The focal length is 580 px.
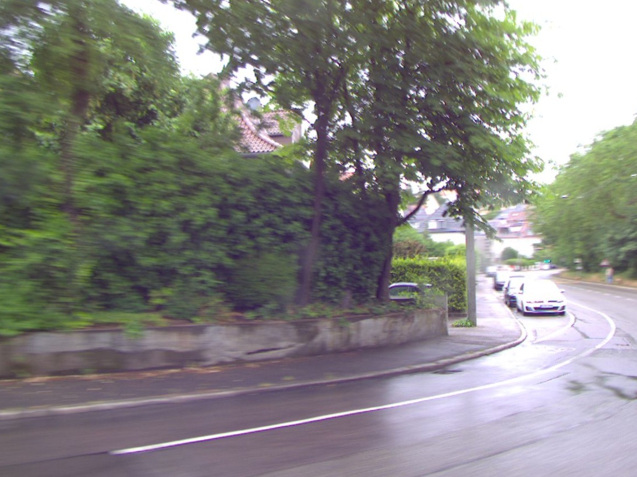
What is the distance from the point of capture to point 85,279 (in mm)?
9230

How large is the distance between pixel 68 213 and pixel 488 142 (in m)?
7.56

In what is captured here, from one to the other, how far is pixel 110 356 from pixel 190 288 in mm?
2068

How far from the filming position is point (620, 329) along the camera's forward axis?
56.4 ft

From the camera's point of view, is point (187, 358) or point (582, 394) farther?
point (187, 358)

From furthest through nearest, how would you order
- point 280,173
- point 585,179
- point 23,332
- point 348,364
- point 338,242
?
point 585,179, point 338,242, point 280,173, point 348,364, point 23,332

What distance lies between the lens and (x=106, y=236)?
357 inches

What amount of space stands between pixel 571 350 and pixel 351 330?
203 inches

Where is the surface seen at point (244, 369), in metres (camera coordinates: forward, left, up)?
(9.60, 1.25, -2.11)

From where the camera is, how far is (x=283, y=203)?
11274 millimetres

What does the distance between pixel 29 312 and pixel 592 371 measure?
9350 mm

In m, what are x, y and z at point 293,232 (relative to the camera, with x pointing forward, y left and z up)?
(11.28, 0.48, 0.11)

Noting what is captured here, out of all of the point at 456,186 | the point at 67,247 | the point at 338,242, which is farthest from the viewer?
the point at 456,186

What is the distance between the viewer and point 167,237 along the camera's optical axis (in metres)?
9.65

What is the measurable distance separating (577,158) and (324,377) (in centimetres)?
5398

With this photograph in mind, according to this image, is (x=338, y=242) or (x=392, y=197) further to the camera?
(x=392, y=197)

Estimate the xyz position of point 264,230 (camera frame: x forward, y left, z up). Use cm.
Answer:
(1103, 104, 13)

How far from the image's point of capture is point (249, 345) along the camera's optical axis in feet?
33.4

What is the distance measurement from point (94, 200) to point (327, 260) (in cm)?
518

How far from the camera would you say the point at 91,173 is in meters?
9.26

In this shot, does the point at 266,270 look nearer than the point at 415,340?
Yes

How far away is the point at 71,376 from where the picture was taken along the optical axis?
26.7 feet

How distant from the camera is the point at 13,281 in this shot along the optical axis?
326 inches
